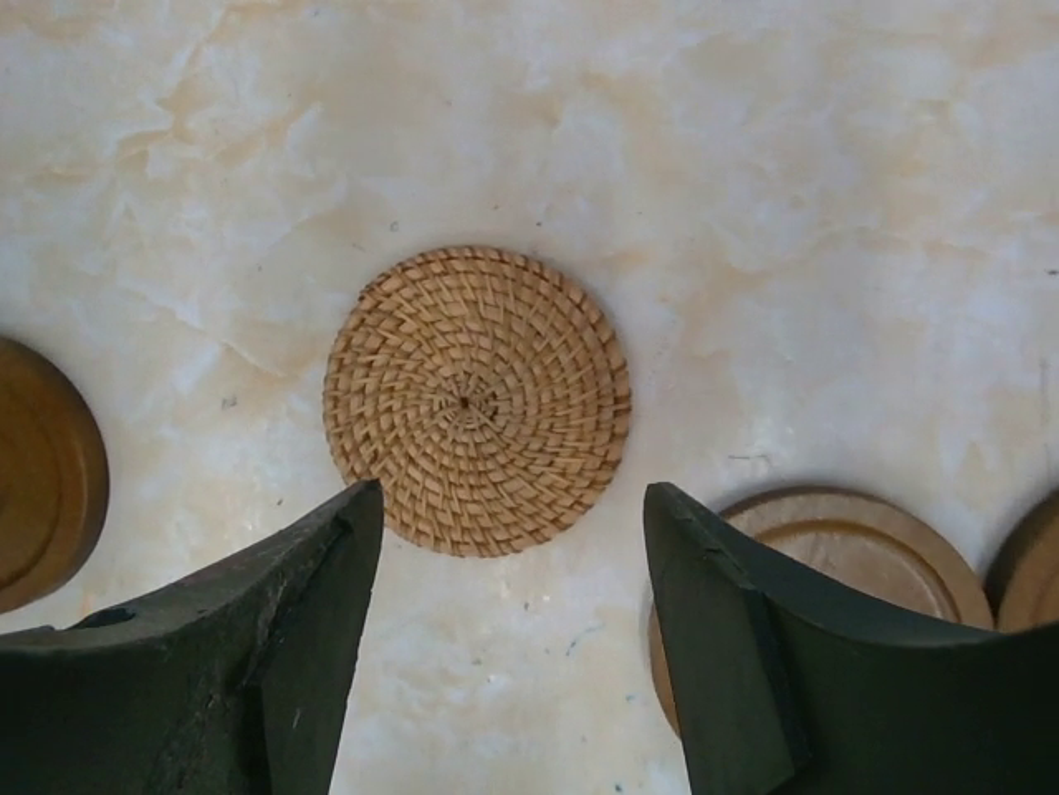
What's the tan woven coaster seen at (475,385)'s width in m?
~0.106m

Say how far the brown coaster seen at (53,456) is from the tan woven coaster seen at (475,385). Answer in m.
~0.161m

